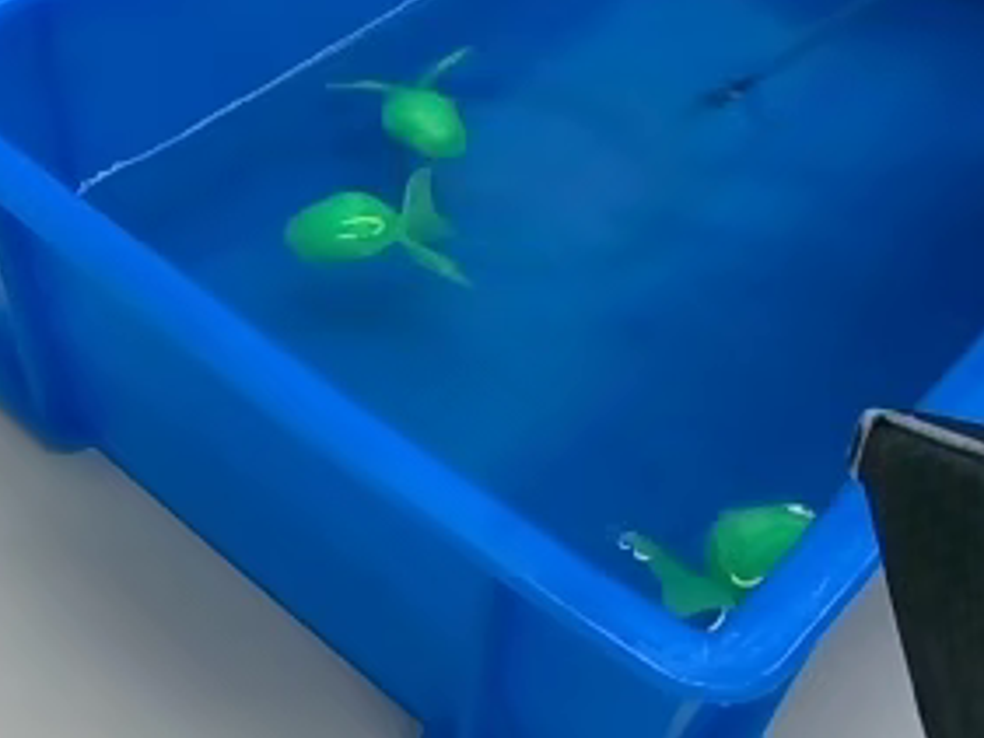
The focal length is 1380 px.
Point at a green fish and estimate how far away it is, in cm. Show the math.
Location: (351, 225)
Edges: (317, 265), (451, 224)
Apparent span = √((451 - 317)² + (265 - 224)²) = 140 px
Real span ≈ 3.1 cm
Distance from the camera = focal length · real span / apparent span = 1380 · 3.1 / 140 = 30.6 cm
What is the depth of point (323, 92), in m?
0.314
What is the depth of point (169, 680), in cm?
24.8
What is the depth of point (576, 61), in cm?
32.7
